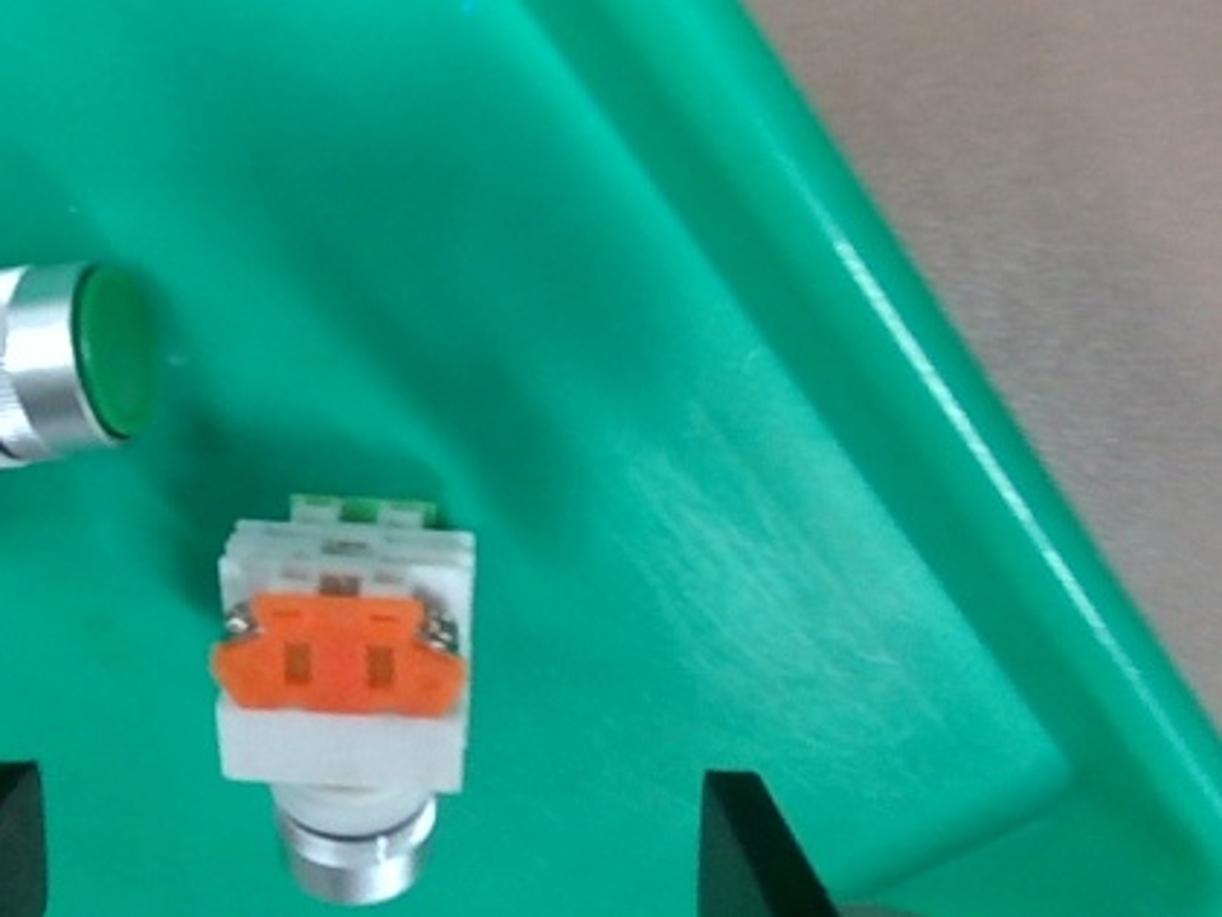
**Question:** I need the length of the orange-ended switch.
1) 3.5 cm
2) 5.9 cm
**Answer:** 1

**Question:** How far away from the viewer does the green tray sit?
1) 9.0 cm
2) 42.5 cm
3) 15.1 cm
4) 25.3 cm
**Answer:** 3

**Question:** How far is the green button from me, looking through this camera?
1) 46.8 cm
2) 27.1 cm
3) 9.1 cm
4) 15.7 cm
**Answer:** 4

